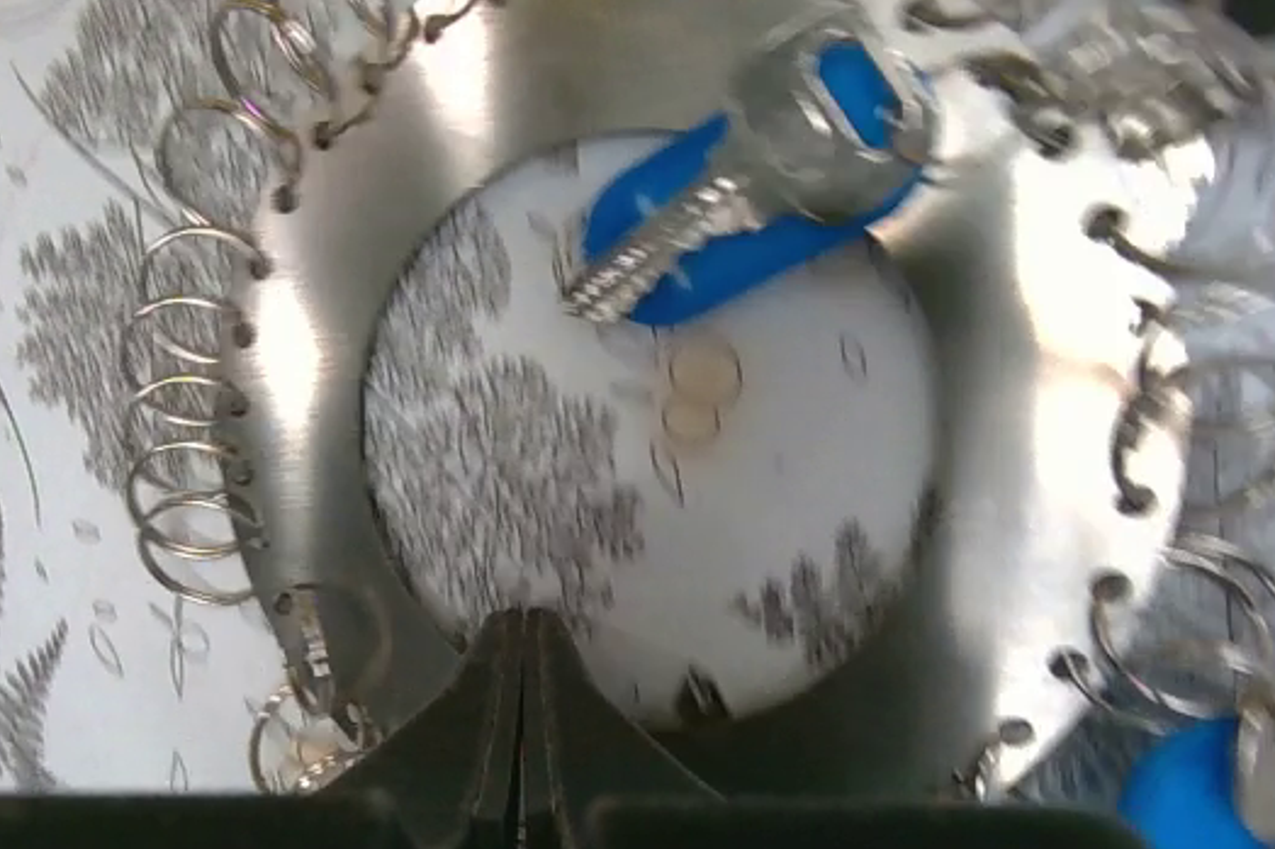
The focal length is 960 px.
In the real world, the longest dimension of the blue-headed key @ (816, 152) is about 5 centimetres.
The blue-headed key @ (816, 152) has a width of 2 centimetres.
